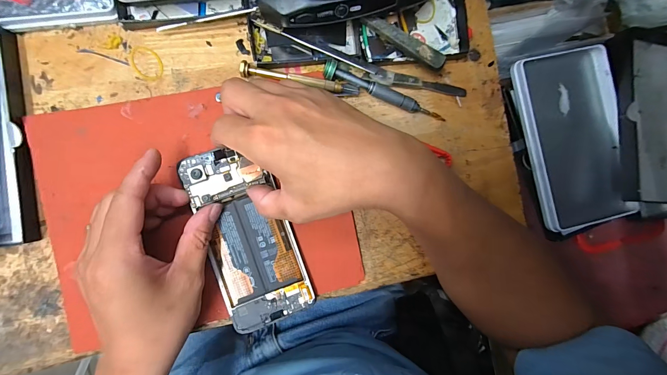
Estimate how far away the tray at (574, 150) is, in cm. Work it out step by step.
Edge pixels: (553, 52), (592, 225)
Actual size across the view ~ 18.7 cm
Size in the image = sqrt((592 - 553)**2 + (225 - 52)**2) = 177 px
Focal length ~ 300 px
Distance = focal length * actual size / size in the image = 300 * 18.7 / 177 = 31.7 cm
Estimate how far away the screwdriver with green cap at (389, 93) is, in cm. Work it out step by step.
Edge pixels: (323, 71), (444, 119)
Actual size across the view ~ 12.3 cm
Size in the image = sqrt((444 - 323)**2 + (119 - 71)**2) = 130 px
Distance = focal length * actual size / size in the image = 300 * 12.3 / 130 = 28.4 cm
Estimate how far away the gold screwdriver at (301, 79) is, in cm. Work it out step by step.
Edge pixels: (238, 68), (358, 94)
Actual size across the view ~ 11.1 cm
Size in the image = sqrt((358 - 238)**2 + (94 - 68)**2) = 123 px
Distance = focal length * actual size / size in the image = 300 * 11.1 / 123 = 27.1 cm
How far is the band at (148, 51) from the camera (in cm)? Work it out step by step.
Edge pixels: (129, 63), (163, 63)
Actual size across the view ~ 3.0 cm
Size in the image = 163 - 129 = 34 px
Distance = focal length * actual size / size in the image = 300 * 3.0 / 34 = 26.5 cm
